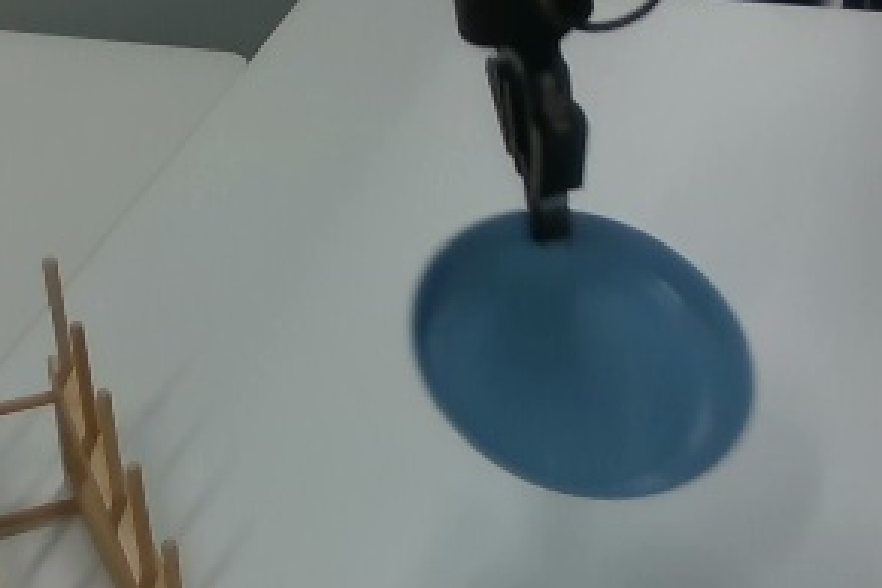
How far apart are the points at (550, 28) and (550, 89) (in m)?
0.032
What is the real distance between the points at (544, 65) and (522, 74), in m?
0.015
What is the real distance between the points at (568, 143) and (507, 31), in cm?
6.8
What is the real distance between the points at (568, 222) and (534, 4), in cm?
14.5
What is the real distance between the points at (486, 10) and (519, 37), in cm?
2.3
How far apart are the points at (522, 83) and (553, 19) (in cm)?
4.1
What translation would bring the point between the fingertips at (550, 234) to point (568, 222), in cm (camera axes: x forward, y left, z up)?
-1.3, -0.8, 0.5
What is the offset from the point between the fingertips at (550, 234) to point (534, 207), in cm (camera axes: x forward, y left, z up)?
-2.0, 1.3, 1.3
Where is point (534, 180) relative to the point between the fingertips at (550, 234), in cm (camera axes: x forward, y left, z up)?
-5.4, 1.8, 2.3
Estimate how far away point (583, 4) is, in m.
0.990
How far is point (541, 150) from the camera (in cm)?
99.8
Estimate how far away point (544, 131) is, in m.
0.987
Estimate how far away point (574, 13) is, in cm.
98.7
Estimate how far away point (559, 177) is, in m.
1.032
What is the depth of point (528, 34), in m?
0.986
